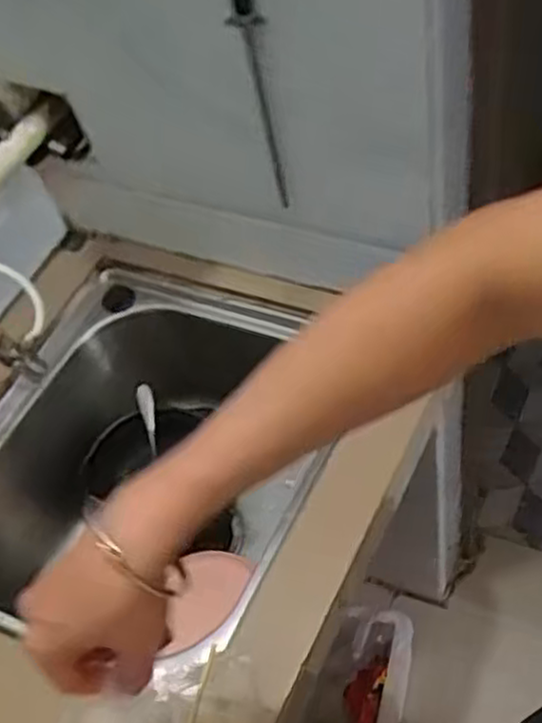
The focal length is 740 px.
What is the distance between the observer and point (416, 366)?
0.371 metres

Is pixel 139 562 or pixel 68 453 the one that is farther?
pixel 68 453

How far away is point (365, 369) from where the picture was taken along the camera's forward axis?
0.367m

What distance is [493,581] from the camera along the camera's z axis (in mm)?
1405

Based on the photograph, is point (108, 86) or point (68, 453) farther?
point (68, 453)

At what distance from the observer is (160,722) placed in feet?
1.726

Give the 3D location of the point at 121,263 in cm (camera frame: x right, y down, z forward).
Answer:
(-16.7, -10.0, 95.4)

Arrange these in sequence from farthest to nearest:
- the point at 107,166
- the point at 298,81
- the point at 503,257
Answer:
the point at 107,166 → the point at 298,81 → the point at 503,257

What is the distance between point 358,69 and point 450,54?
7.8 cm

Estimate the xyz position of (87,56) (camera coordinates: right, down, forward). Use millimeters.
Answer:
(-151, -253, 765)

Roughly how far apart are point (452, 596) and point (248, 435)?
1.181m

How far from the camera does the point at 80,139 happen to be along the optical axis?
2.842 ft

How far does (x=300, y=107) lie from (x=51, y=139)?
11.95 inches

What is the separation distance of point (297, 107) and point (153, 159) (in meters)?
0.191

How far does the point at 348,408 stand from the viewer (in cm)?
38.1

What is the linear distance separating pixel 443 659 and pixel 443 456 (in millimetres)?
433

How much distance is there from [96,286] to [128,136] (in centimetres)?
18.8

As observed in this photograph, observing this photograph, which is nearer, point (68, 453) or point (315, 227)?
point (315, 227)

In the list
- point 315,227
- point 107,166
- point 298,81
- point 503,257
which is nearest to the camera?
point 503,257

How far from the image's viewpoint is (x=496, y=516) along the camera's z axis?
4.817 feet

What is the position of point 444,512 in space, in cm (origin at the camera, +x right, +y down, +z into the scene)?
(31.9, 27.8, 129.9)

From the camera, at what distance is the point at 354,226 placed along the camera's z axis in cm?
78.2

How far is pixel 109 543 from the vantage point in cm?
36.4
